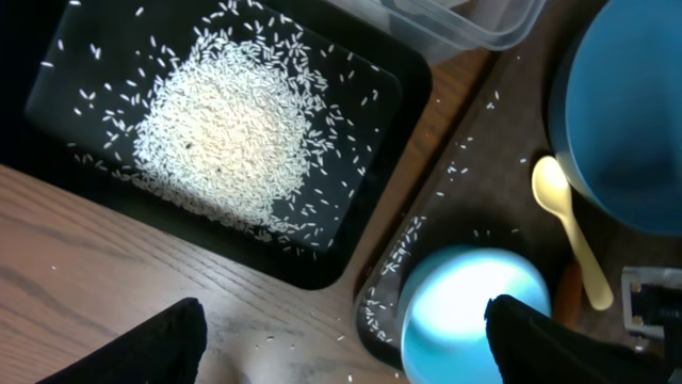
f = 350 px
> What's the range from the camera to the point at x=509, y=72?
Its depth is about 29 cm.
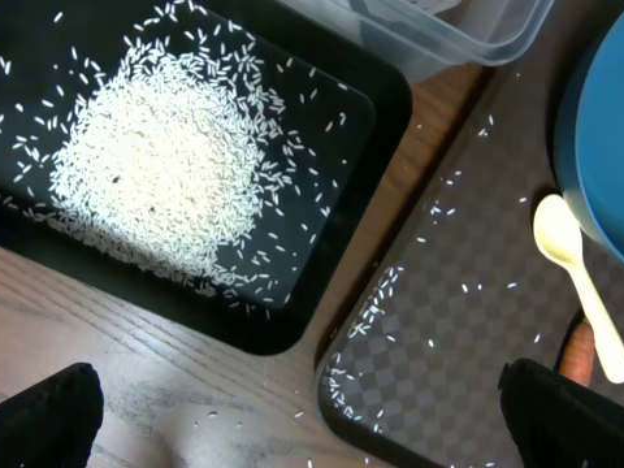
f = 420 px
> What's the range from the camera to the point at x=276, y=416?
Its depth is about 30 cm.
